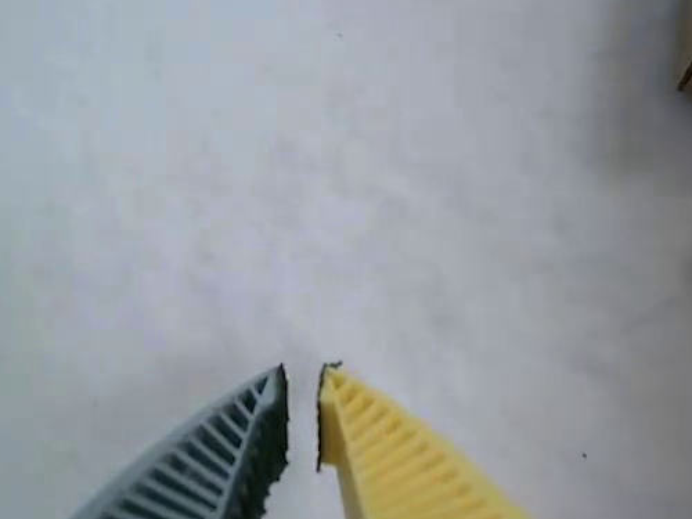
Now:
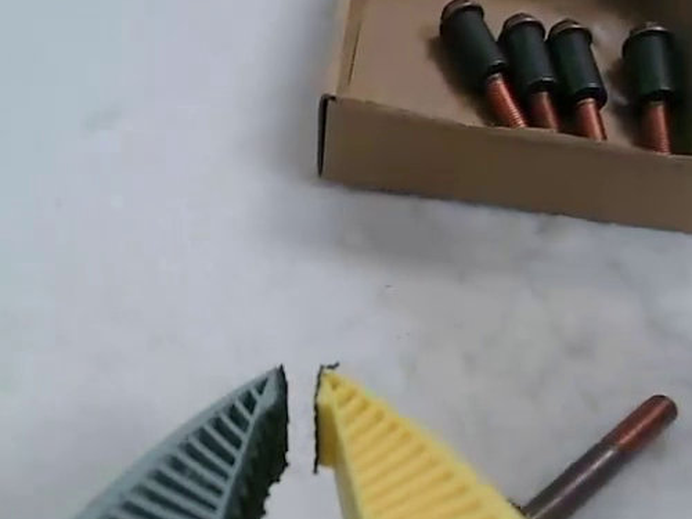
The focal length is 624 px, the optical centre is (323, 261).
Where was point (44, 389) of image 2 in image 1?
[378, 243]
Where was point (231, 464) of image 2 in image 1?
on the gripper
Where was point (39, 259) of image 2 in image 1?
[369, 107]
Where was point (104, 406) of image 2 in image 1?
[439, 268]
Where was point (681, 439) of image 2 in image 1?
out of view
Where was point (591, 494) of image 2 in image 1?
out of view
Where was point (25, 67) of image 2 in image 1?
out of view
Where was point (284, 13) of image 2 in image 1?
out of view
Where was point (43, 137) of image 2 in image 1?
out of view
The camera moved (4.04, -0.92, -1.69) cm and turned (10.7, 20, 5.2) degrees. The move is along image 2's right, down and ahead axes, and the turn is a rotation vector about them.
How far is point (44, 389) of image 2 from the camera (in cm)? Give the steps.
Match in image 1: (378, 243)
Lens distortion: small
Corrected for the turn = (378, 243) rotated by (-10.7, -20, -5.2) degrees = (159, 368)
Shift in x = 159 − 44 = 115 px
Pixels from centre = 159 − 323 = -164 px
Depth = (focal length × move right − pixels from centre × move ahead) ÷ shift = (624 × 4.04 − (-164) × (-1.69)) ÷ 115 = (2520.96 − 277.16) ÷ 115 = 2243.8 ÷ 115 = 19.5 cm
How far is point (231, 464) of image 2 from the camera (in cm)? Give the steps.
Match in image 1: it moves with the camera, so can't triangulate
Depth ≈ 9.9 cm
